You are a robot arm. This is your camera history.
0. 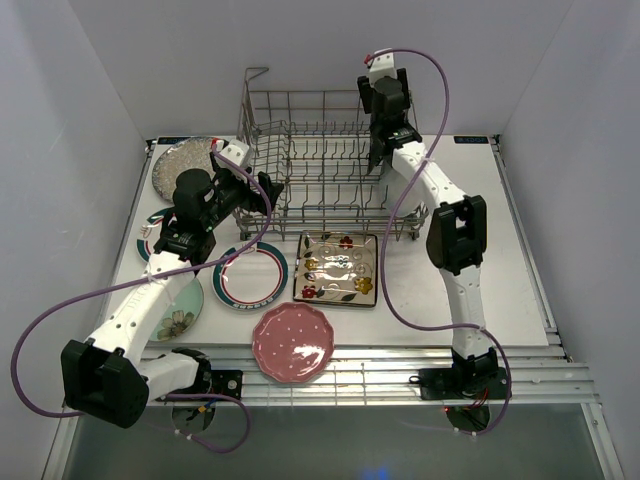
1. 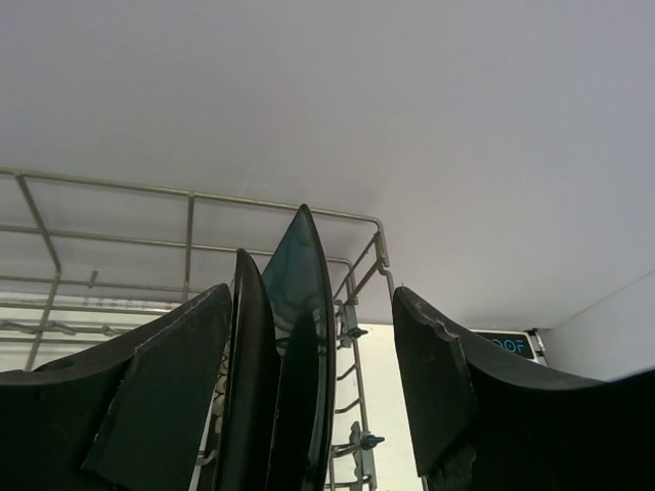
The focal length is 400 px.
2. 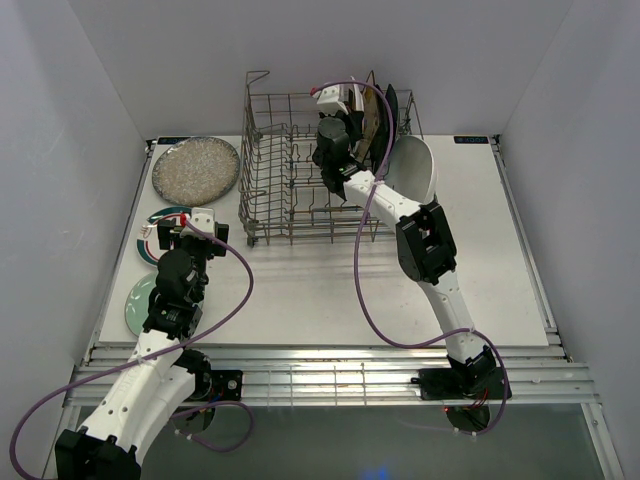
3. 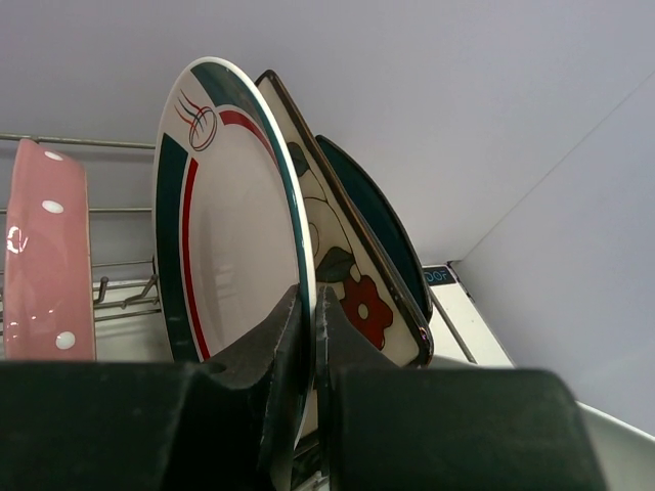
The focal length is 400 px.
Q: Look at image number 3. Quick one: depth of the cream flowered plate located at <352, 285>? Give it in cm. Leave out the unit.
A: 20.0
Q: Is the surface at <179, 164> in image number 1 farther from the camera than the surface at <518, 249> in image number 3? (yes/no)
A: no
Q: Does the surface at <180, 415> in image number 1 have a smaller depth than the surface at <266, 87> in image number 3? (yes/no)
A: yes
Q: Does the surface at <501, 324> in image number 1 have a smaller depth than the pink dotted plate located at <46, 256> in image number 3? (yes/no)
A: no
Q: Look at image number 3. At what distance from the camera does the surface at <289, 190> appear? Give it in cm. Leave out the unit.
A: 13.0
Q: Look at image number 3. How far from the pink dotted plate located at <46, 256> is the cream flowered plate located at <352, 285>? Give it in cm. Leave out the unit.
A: 12.8
